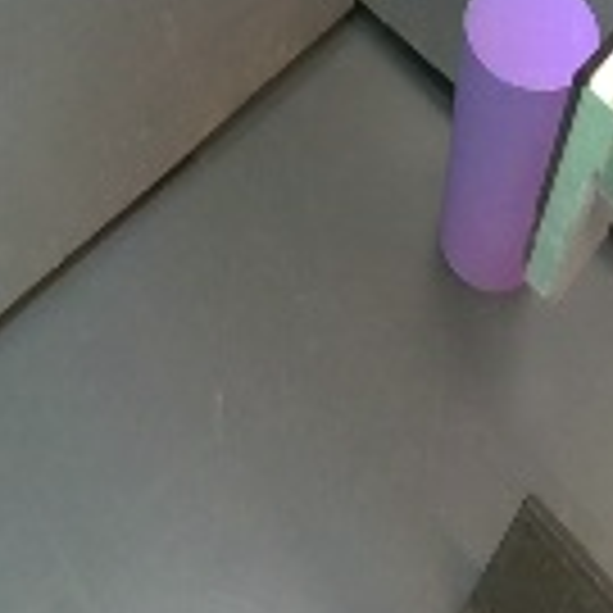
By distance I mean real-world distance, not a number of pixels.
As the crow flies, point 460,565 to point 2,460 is 0.190 m.
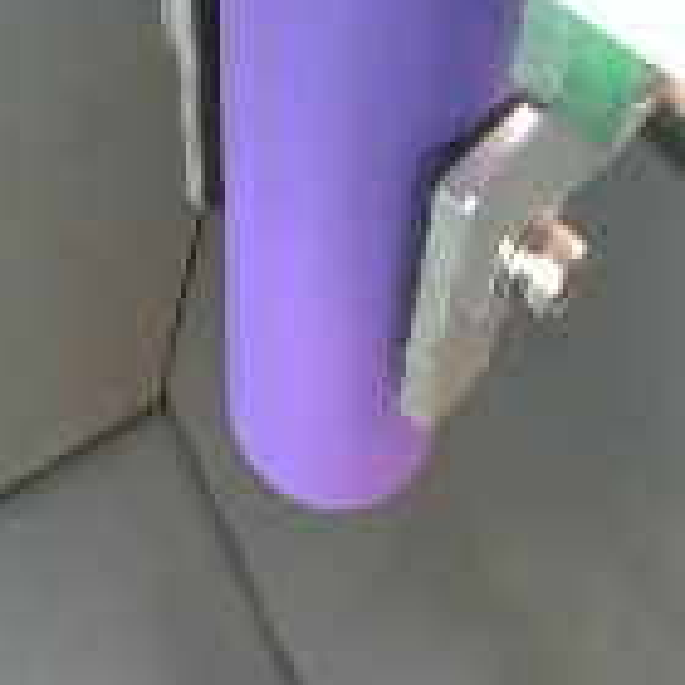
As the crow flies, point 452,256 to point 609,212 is 0.171 m.
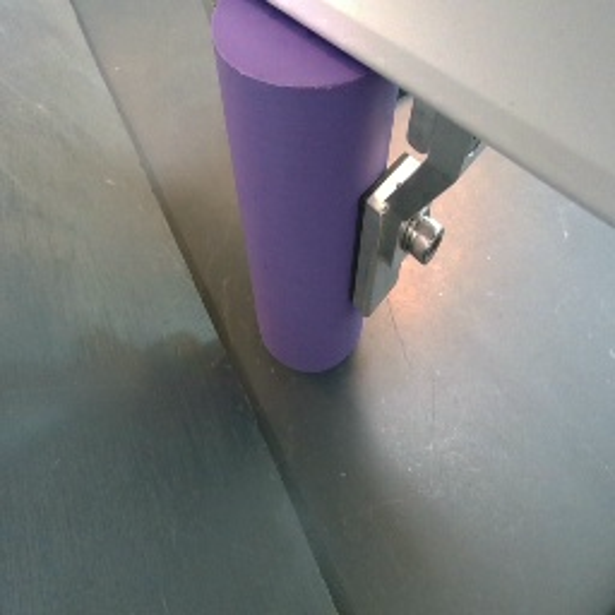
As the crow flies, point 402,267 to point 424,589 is 0.106 m.
